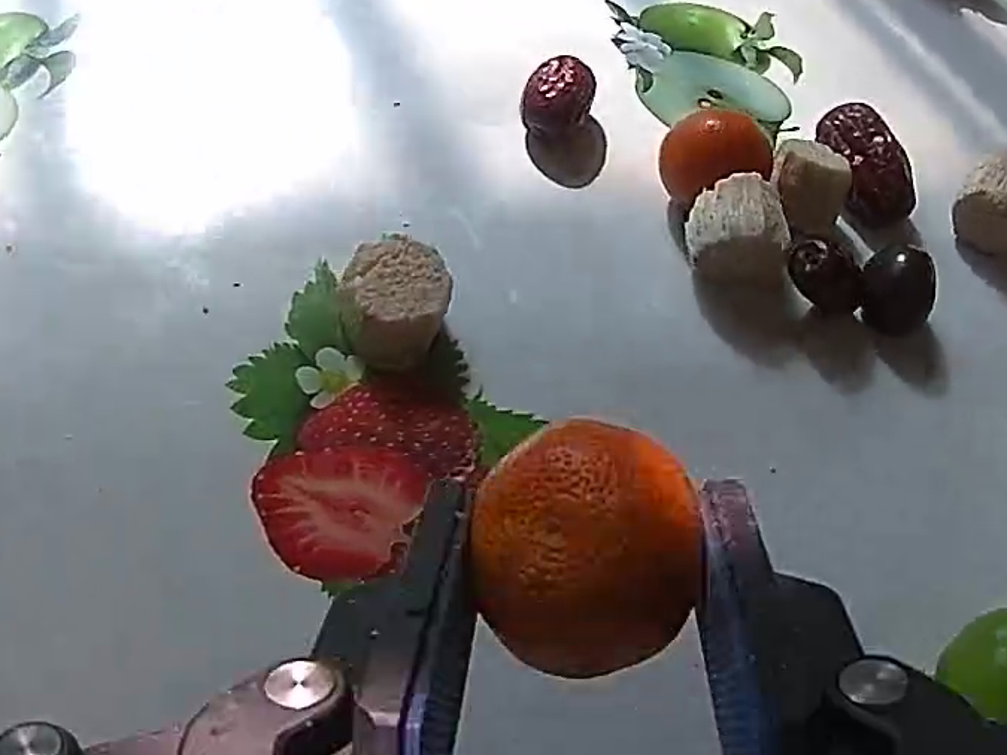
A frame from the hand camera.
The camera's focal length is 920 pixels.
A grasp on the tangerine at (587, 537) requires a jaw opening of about 2.7 cm.
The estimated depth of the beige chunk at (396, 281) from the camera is 21.4 cm.
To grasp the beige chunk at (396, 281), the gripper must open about 2.7 cm.
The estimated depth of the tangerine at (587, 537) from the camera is 10.0 cm.
